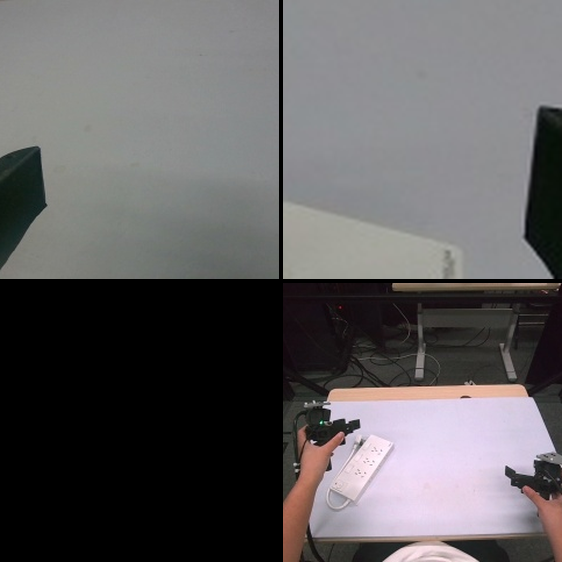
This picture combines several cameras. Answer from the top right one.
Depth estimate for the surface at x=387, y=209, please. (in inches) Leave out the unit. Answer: 11.3
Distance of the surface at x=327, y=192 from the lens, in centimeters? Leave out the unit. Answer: 27.9
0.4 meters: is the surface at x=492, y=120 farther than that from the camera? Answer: No
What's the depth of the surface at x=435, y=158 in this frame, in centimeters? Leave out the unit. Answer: 31.4
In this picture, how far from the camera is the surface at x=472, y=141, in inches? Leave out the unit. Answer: 13.0
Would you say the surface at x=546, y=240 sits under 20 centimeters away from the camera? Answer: Yes
